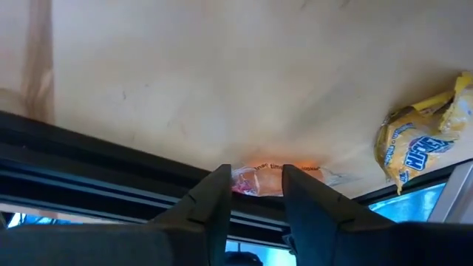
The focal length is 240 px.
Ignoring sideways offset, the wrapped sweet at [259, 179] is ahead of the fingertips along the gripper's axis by 0.8 centimeters.
